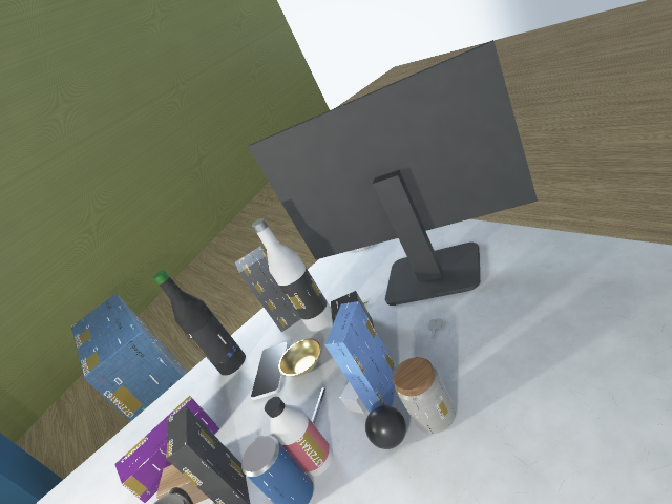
<question>Let me know the depth of the box at pixel x=361, y=356. Roughly is fine. Spell it out.</question>
<answer>seventy-three centimetres</answer>
<question>Estimate depth: the jar at pixel x=424, y=395. Roughly is fine. Spell it out.</question>
<answer>sixty-six centimetres</answer>
<question>Which is at less depth: the surface at x=360, y=261 or the bottle at pixel x=294, y=280?</question>
<answer>the bottle at pixel x=294, y=280</answer>
